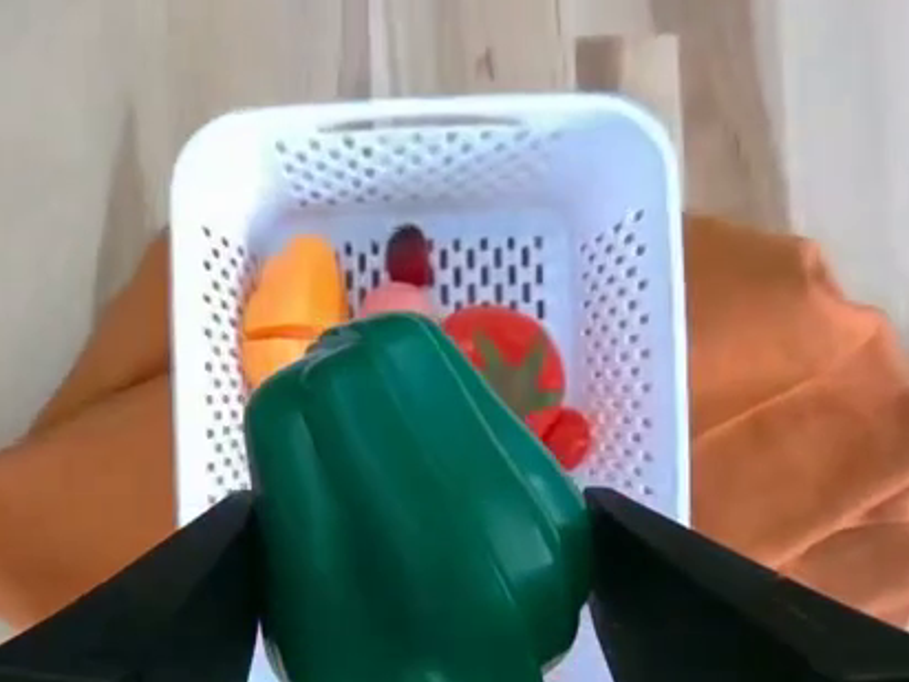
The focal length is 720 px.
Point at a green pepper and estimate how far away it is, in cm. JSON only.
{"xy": [404, 530], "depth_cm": 8.4}
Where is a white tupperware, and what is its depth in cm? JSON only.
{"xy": [415, 120], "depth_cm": 22.5}
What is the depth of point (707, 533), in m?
0.286
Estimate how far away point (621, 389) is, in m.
0.249
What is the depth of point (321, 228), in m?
0.293
